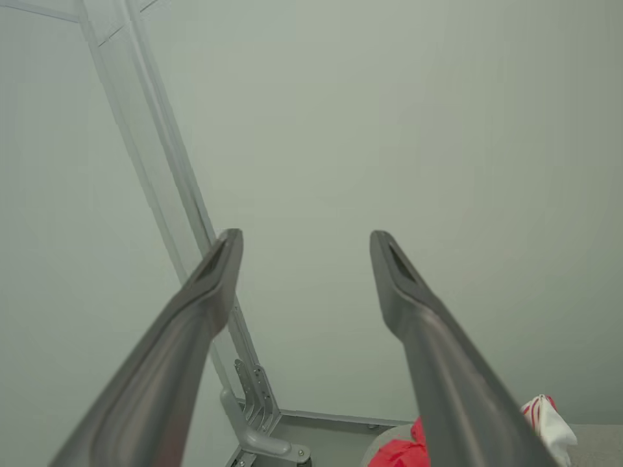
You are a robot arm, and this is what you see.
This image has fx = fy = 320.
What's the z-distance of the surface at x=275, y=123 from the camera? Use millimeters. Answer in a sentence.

In camera coordinates, the surface at x=275, y=123 has a depth of 687 millimeters.

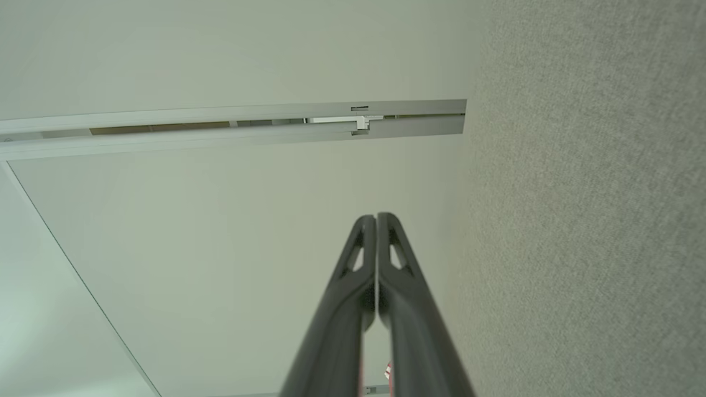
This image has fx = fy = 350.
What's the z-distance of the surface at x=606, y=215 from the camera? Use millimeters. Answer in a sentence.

In camera coordinates, the surface at x=606, y=215 has a depth of 175 millimeters.

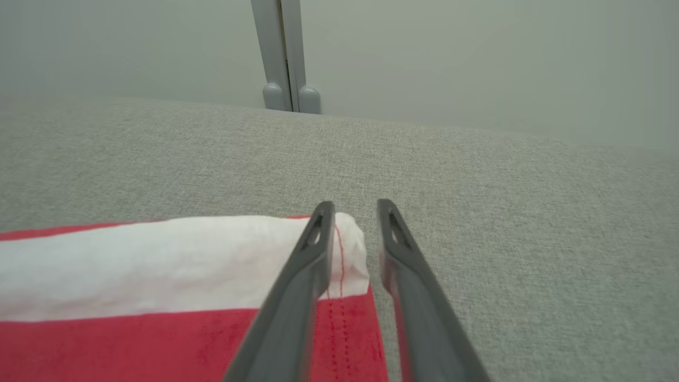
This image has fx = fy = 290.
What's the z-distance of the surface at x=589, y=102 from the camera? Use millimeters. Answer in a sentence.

In camera coordinates, the surface at x=589, y=102 has a depth of 459 millimeters.

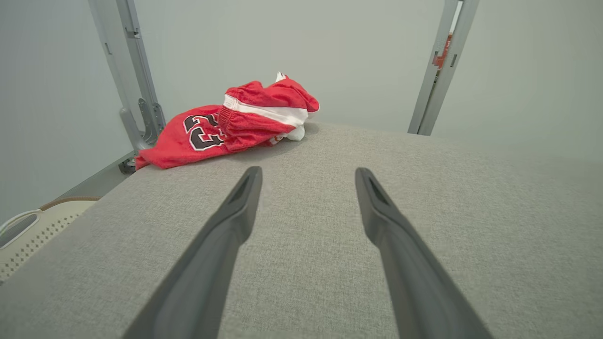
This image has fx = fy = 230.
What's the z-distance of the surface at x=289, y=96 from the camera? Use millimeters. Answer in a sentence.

In camera coordinates, the surface at x=289, y=96 has a depth of 359 millimeters.

